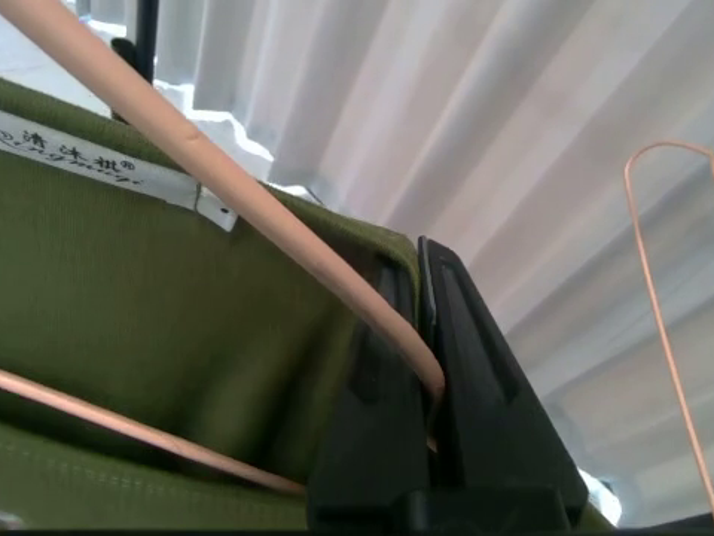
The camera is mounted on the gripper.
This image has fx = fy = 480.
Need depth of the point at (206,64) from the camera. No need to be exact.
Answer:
150 cm.
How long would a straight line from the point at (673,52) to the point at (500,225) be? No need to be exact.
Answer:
47 cm.
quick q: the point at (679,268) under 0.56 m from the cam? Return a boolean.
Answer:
False
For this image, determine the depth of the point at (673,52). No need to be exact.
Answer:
78 cm.
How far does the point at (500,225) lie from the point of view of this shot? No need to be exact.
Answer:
113 cm.
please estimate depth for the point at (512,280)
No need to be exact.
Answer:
119 cm.
